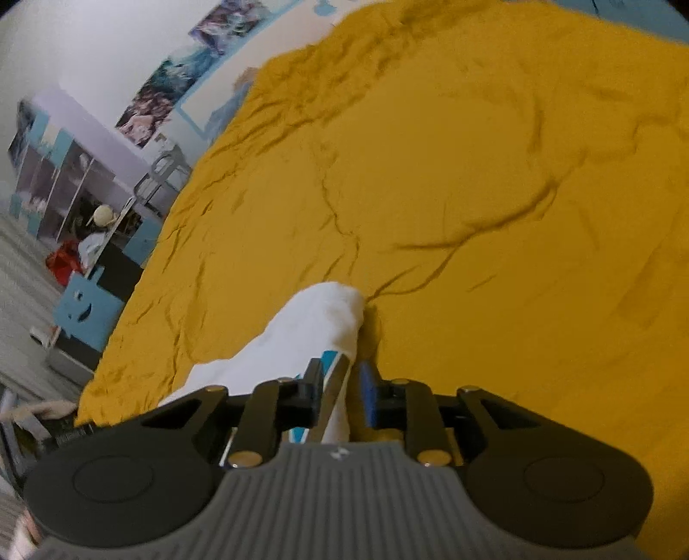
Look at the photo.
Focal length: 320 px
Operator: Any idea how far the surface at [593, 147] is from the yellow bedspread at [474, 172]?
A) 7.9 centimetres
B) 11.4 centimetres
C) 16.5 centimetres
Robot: B) 11.4 centimetres
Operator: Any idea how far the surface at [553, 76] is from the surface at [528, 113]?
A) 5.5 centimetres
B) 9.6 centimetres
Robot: B) 9.6 centimetres
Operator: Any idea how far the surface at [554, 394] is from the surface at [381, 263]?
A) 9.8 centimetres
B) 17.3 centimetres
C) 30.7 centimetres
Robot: B) 17.3 centimetres
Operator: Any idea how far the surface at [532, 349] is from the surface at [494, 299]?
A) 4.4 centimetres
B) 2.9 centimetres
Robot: A) 4.4 centimetres
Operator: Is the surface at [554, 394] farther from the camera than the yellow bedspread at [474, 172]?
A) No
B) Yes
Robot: A) No
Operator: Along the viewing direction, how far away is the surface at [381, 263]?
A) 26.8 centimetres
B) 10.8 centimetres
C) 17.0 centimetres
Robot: A) 26.8 centimetres
